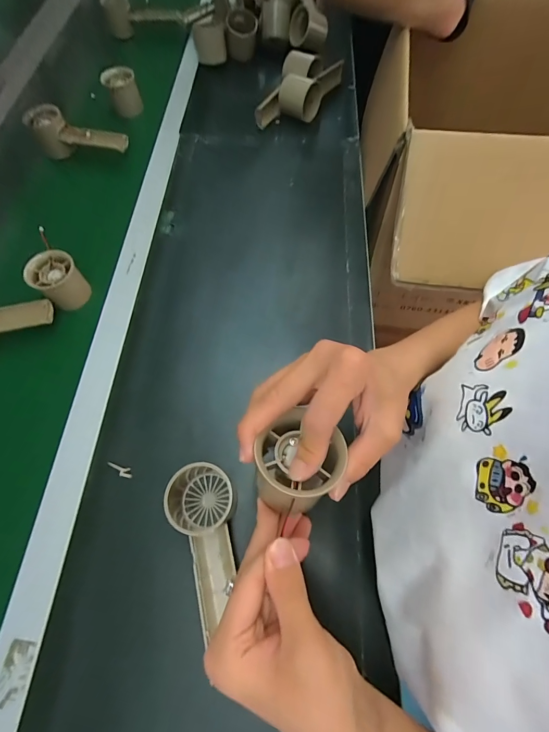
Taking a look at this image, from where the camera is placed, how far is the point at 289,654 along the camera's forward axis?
6.54 inches

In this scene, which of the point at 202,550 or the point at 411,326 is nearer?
the point at 202,550

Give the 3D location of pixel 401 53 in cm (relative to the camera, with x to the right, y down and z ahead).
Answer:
(19.3, -47.5, 51.3)

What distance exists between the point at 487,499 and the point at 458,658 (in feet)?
0.25

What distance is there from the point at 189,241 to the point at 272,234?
4.70 inches

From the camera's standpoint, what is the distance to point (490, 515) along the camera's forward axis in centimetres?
17.5

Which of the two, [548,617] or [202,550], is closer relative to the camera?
[548,617]

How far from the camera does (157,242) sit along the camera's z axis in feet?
1.55

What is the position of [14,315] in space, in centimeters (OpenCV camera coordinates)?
(-30.7, -6.0, 39.9)

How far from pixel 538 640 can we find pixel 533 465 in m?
0.07

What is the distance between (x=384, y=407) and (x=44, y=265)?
1.417 feet

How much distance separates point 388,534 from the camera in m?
0.23

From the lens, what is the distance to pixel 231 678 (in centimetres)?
16.8

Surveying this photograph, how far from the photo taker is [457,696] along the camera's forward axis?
164mm

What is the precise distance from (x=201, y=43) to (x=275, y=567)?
33.57 inches

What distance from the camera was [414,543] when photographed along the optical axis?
208 mm

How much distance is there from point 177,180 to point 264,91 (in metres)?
0.34

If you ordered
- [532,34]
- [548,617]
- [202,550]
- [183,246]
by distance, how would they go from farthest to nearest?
[532,34] > [183,246] > [202,550] > [548,617]

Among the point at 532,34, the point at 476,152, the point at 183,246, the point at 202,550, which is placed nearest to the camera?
the point at 202,550

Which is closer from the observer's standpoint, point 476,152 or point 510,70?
point 476,152

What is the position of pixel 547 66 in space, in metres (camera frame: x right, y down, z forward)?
(0.457, -0.501, 0.566)

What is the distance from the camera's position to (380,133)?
0.68 metres

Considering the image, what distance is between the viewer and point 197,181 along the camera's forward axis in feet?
1.73
